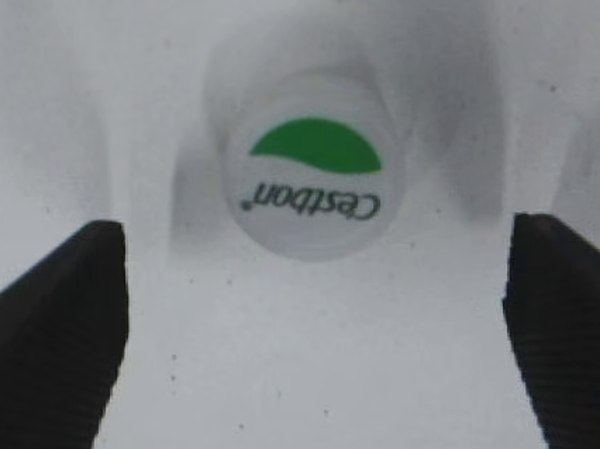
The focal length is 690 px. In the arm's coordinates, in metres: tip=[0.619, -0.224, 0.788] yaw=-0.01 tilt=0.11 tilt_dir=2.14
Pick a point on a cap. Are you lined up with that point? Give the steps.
Cap: at (311, 185)
Where the gripper would land: (321, 252)
Offset right in the picture: about -0.001 m
Offset up in the picture: about 0.018 m
Picture right, in the arm's axes = (cos(yaw), sin(yaw)) = (cos(-0.01), sin(-0.01)) = (1.000, -0.010)
Picture up, in the arm's axes = (-sin(yaw), cos(yaw)) = (0.010, 1.000)
Move = offset right * picture right + offset up * picture up = -0.001 * (1.000, -0.010) + 0.018 * (0.010, 1.000) = (-0.001, 0.018) m
New position = tip + move = (0.619, -0.224) + (-0.001, 0.018) = (0.618, -0.206) m
Distance to move = sqrt((-0.001)^2 + 0.018^2) = 0.018 m
Lined up (within 0.02 m)? 0.018 < 0.02, so yes
